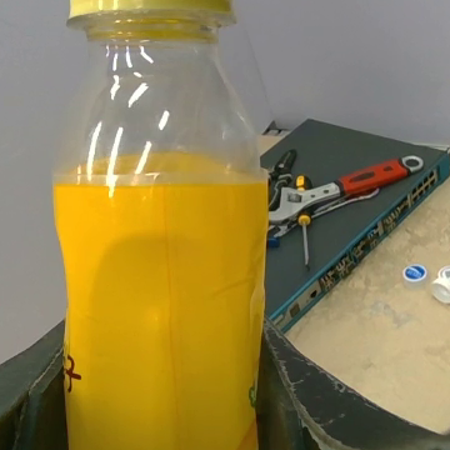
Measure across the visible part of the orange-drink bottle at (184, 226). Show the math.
Actual size: about 3.9 cm
Edges: (56, 226), (266, 226)
Size in pixels = 266 - 56 = 210 px
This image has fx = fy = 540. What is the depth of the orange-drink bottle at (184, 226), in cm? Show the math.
Depth = focal length * actual size / size in pixels = 540 * 3.9 / 210 = 10.0 cm
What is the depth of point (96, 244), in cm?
9.3
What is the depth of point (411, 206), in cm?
79.2
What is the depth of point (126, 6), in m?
0.09
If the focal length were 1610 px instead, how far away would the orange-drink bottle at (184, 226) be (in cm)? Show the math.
Depth = focal length * actual size / size in pixels = 1610 * 3.9 / 210 = 29.9 cm
